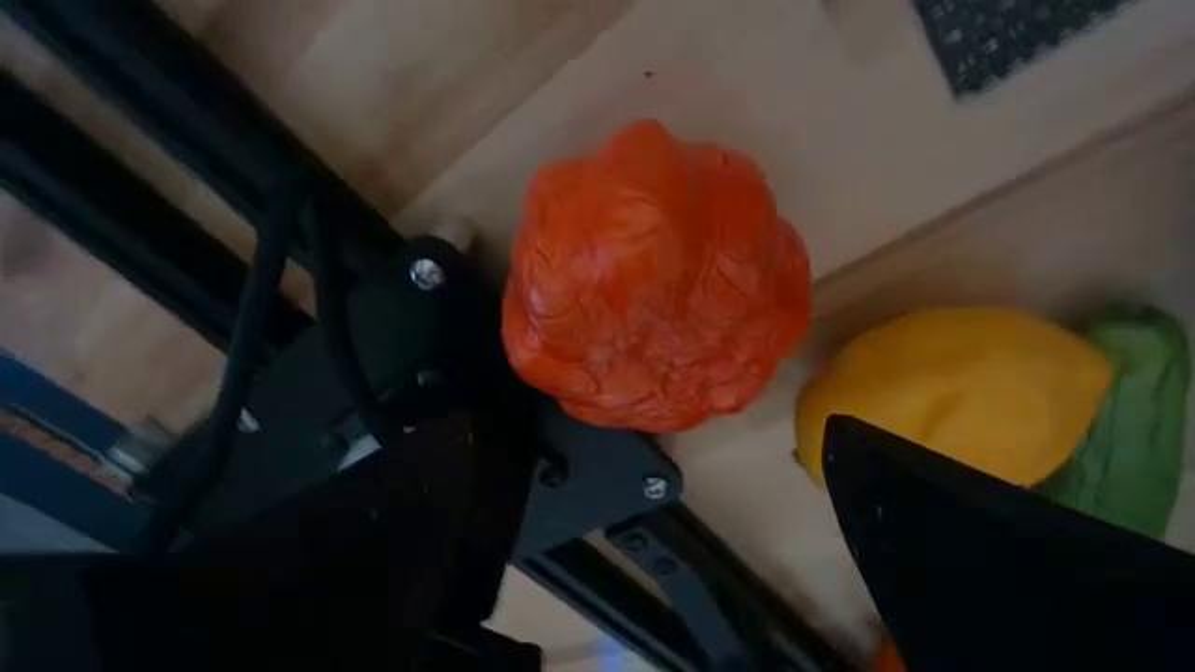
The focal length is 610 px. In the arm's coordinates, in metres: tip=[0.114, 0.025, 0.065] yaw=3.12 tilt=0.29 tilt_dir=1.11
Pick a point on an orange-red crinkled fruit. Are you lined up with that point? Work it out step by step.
Orange-red crinkled fruit: pixel (652, 277)
Spot straight below the gripper: (665, 351)
Gap right in the image ~ -0.003 m
Gap up in the image ~ 0.019 m
Image right, in the arm's axes = (cos(yaw), sin(yaw)) = (cos(3.12), sin(3.12)) = (-1.000, 0.022)
Image up, in the arm's axes = (-sin(yaw), cos(yaw)) = (-0.022, -1.000)
Move = gap right * image right + gap up * image up = -0.003 * (-1.000, 0.022) + 0.019 * (-0.022, -1.000) = (0.003, -0.019) m
New position = tip + move = (0.114, 0.025) + (0.003, -0.019) = (0.117, 0.006) m
Distance to move = sqrt(0.003**2 + (-0.019)**2) = 0.019 m
Lined up (within 0.02 m)? 0.019 < 0.02, so yes
